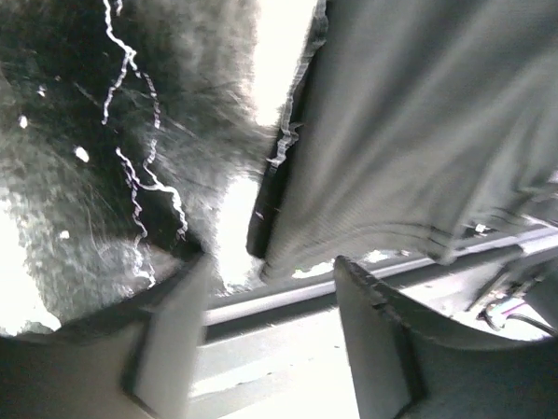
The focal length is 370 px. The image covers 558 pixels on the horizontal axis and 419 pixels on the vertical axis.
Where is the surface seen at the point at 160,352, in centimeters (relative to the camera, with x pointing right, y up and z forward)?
(-2.9, -3.5, 8.9)

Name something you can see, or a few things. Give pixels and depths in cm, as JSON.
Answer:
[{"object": "cloth", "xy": [414, 131], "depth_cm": 15.5}]

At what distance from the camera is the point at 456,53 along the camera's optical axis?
5.32 inches

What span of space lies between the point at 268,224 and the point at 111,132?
7.4 cm

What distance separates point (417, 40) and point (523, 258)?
33.3 centimetres

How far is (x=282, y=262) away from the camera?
0.176 m

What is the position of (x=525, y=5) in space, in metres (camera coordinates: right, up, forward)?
(0.090, 0.075, 0.135)

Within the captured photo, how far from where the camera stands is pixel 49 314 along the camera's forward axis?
0.433ft

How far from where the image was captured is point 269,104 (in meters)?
0.114

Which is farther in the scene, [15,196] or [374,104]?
[374,104]

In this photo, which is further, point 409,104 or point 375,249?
point 375,249

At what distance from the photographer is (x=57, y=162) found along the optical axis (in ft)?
0.316

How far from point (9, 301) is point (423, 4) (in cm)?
16.6

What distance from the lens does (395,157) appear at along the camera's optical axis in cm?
16.1

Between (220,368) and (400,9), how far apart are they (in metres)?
0.209

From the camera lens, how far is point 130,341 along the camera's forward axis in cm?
7.0

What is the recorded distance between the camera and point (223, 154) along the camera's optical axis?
0.119m
